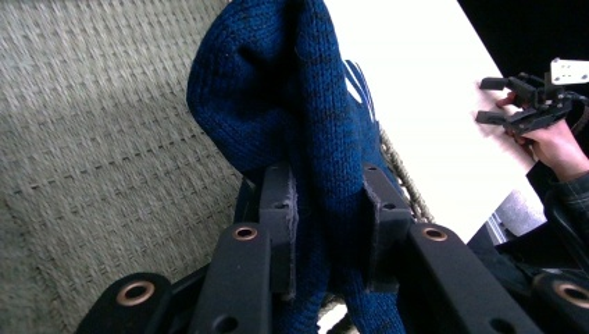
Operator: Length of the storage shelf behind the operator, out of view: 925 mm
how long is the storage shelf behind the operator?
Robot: The storage shelf is 925 mm long.
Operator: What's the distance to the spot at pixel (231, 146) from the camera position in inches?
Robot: 4.4 in.
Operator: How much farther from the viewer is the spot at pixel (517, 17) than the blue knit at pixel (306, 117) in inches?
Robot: It's 23.6 in deeper.
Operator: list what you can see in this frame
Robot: Blue knit fabric, black gripper jaws, woven beige surface, white surface, a hand with a second gripper.
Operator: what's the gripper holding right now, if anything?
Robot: A piece of dark blue knit fabric.
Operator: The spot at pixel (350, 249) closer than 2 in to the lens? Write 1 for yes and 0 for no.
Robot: 0
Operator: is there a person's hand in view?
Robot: Yes, at the right side.
